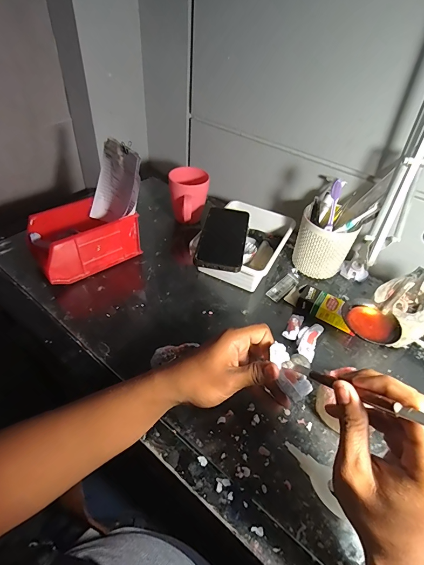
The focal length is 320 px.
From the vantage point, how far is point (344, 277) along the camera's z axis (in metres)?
0.601

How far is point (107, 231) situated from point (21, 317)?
0.334 m

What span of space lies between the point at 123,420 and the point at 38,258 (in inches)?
13.50

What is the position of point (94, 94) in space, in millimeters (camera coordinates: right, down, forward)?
(-238, -379, 651)

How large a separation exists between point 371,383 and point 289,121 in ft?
1.719

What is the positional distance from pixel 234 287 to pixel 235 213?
145mm

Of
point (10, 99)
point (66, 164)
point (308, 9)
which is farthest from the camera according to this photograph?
point (66, 164)

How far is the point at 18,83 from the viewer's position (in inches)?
22.99

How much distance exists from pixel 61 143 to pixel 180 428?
0.652 metres

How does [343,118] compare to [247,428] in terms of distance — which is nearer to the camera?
[247,428]

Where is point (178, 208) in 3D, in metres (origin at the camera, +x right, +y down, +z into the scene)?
(-0.064, -0.143, 0.626)

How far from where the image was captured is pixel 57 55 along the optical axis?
61.3 cm

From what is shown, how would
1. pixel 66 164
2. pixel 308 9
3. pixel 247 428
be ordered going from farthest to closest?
1. pixel 66 164
2. pixel 308 9
3. pixel 247 428

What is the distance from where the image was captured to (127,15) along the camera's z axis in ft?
2.037

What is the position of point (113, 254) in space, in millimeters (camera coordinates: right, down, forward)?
(-174, -49, 567)

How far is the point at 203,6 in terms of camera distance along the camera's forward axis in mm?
566

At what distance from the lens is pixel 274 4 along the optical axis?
539 millimetres

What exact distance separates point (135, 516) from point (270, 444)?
0.214 metres

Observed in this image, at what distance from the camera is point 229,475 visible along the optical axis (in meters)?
0.359

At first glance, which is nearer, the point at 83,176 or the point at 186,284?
the point at 186,284

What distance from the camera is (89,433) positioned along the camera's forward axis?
33.3cm

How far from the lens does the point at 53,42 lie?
59.9 cm

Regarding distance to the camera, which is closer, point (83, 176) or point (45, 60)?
point (45, 60)
